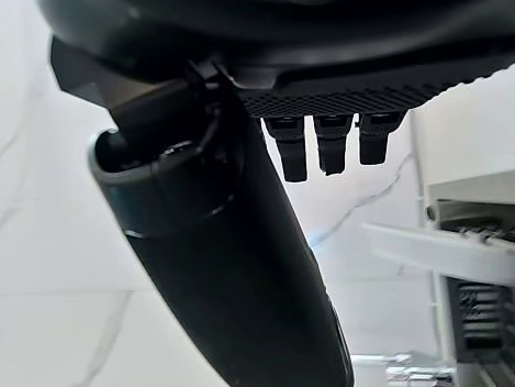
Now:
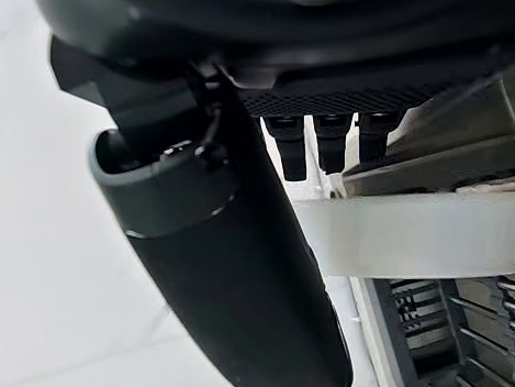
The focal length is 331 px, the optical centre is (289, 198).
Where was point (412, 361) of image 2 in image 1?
[466, 339]
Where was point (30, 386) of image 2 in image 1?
hidden
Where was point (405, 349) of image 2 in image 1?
[461, 329]
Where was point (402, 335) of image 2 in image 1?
[461, 320]
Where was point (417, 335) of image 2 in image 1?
[474, 323]
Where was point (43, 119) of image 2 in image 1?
hidden
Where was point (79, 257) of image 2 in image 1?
hidden
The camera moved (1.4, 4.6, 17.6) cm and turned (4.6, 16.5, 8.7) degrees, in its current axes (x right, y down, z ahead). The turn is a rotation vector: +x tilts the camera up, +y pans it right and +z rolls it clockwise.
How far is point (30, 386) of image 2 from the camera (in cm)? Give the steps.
In image 1: hidden, so can't triangulate
Depth ~ 48.1 cm
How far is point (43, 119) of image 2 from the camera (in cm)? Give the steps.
In image 1: hidden, so can't triangulate
Depth ~ 48.3 cm
